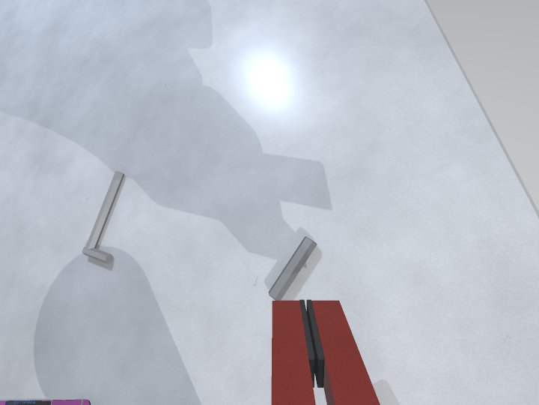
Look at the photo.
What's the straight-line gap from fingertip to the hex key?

The separation between the fingertips and the hex key measures 16.4cm.

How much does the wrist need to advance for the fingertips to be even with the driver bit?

The forward distance from the fingertips along the approach axis to the driver bit is 3.2cm.

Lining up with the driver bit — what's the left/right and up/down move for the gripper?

The lateral and vertical move bringing the gripper in line with the driver bit is 0.3cm to the left and 0.4cm up.

